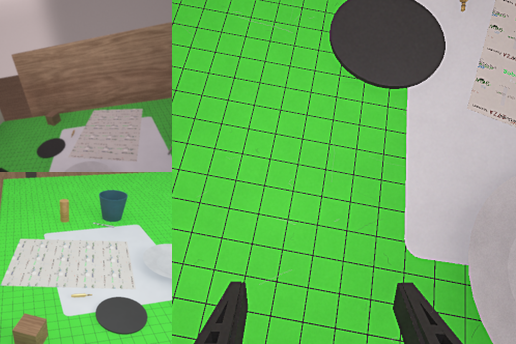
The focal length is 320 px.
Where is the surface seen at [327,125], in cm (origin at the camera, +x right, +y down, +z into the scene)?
(-1.5, -3.7, 25.1)

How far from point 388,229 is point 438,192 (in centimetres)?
4.9

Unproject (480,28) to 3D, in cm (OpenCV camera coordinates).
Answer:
(11.9, -12.9, 31.5)

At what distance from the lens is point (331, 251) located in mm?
220

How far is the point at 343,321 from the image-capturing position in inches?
8.16

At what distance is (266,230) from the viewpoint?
21.4 centimetres

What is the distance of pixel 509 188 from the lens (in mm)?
247

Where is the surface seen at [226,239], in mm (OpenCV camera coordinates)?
(-81, 47, 205)

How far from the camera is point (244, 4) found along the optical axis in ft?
0.890

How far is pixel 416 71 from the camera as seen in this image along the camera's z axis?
279 mm

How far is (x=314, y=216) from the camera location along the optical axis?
22.5cm

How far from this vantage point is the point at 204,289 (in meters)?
0.193

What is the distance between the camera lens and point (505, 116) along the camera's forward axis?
287 millimetres
